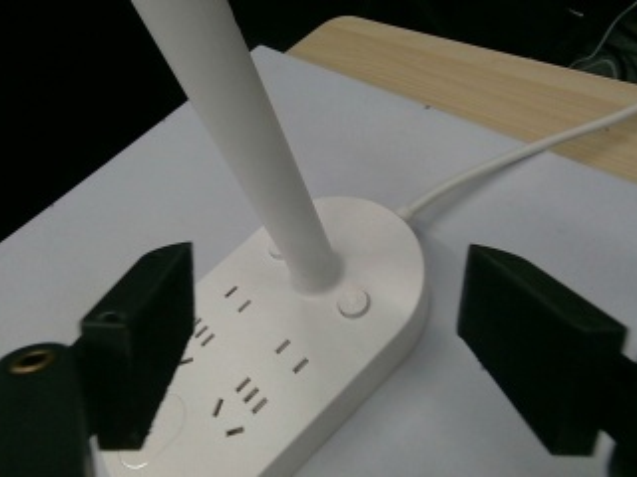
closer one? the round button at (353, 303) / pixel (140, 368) pixel (140, 368)
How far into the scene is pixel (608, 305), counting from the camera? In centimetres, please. 20.2 cm
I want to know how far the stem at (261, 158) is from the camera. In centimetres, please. 14.1 cm
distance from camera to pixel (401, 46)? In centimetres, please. 41.3 cm
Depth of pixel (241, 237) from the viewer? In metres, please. 0.285 m
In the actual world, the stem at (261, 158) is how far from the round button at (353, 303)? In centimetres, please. 8.7 cm
